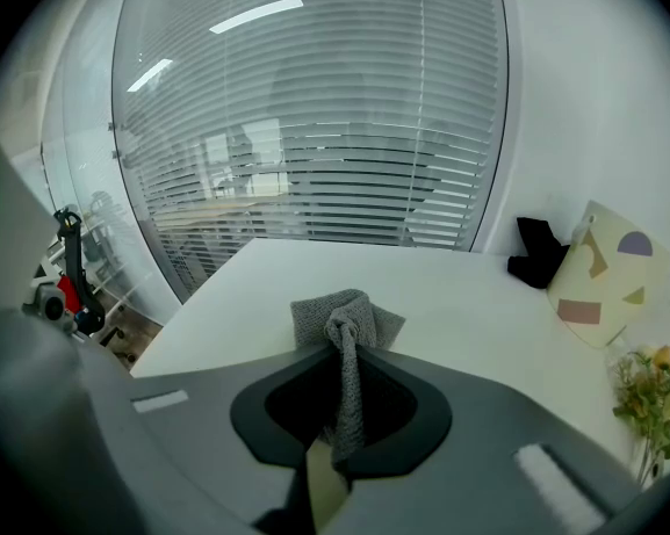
Query: Assess if pixel column 296, row 288 is at a larger distance from the camera than the grey cloth seen at column 345, row 315. (yes/no)
Result: yes
Query: Estimate the camera's range to pixel column 482, row 309. Report lengths in centimetres. Answer in a sentence.
Result: The camera sees pixel column 482, row 309 at a depth of 19.5 centimetres.
Query: Checking: how far is pixel column 251, row 149 from my camera right now in centimetres? Answer in a sentence.
Result: Seen from the camera, pixel column 251, row 149 lies at a depth of 31.1 centimetres.
Query: Which lies at a shorter distance from the camera: pixel column 256, row 226 or pixel column 196, row 324? Answer in a sentence.
Result: Comparing how far pixel column 256, row 226 and pixel column 196, row 324 are from the camera, the nearer is pixel column 196, row 324.
Query: Along the viewing direction, how far away is pixel column 497, row 303 in centimetres? Use a full sentence.
Result: The distance between the camera and pixel column 497, row 303 comes out to 19.8 centimetres.
Query: So is pixel column 401, row 121 further from the camera than 55 centimetres, would you say? (yes/no)
Result: no
